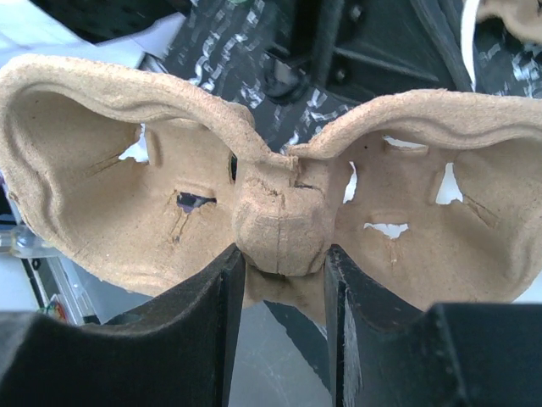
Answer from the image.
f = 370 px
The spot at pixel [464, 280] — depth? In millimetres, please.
145 millimetres.
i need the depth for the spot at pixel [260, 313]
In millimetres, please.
573 millimetres.
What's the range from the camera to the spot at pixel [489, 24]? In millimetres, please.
410 millimetres.
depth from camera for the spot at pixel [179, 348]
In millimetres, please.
65 millimetres.
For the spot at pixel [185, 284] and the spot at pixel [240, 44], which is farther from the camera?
The spot at pixel [240, 44].
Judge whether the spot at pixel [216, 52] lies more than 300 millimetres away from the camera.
Yes.
